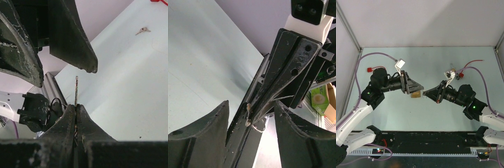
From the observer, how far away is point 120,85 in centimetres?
49.6

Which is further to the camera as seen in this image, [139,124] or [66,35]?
[139,124]

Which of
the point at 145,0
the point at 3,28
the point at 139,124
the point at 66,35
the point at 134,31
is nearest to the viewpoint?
the point at 3,28

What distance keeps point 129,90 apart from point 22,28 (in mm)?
386

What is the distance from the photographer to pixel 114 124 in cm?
44.0

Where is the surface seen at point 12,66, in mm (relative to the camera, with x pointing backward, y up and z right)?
(-145, 15, -60)

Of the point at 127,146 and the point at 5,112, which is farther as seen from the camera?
the point at 5,112

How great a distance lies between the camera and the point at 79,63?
16.2cm

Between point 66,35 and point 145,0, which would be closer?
point 66,35

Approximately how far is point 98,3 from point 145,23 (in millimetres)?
233

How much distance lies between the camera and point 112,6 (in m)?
0.737

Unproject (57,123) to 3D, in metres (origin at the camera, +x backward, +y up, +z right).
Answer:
(-0.100, -0.022, -0.015)

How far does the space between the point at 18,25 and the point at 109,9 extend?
0.689 meters

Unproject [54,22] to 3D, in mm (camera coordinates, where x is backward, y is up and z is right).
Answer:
(-176, 61, -30)

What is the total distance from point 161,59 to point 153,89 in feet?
0.291

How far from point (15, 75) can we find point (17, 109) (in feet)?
1.045

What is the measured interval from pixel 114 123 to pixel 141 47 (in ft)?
0.791

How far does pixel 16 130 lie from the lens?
2.077 feet

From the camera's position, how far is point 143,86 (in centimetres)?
45.1

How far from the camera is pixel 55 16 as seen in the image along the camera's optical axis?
172 millimetres

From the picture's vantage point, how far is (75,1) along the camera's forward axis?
675 mm

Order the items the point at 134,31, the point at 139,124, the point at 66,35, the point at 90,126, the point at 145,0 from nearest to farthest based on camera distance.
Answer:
the point at 90,126
the point at 66,35
the point at 139,124
the point at 134,31
the point at 145,0

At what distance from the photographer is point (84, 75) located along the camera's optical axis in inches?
24.27
